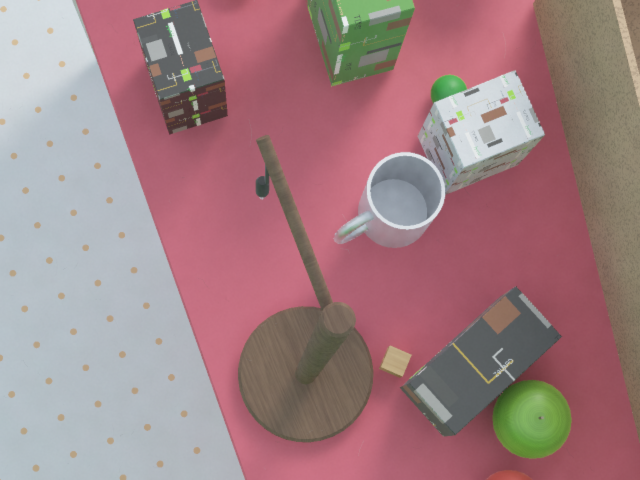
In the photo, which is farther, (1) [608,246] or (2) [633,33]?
(2) [633,33]

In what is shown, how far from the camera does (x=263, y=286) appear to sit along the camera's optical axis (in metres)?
1.20

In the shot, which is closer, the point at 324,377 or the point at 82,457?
the point at 324,377

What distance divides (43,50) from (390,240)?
939 mm

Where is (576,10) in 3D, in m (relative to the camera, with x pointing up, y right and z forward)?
(0.208, 0.232, 1.130)

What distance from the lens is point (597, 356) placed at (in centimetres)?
120.5

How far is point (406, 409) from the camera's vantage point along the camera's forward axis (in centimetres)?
118.7

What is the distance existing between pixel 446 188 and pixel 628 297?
0.653 feet

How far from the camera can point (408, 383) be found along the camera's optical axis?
1.12 metres

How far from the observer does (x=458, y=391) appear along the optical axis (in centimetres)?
111.7

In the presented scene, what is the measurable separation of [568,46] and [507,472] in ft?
1.31

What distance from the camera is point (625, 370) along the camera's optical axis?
3.913 ft

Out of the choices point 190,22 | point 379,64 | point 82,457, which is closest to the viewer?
point 190,22

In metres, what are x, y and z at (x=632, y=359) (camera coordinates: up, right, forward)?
(-0.111, 0.291, 1.165)

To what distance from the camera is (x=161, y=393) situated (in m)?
1.84

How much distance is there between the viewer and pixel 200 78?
3.627 ft

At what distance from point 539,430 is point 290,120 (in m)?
0.38
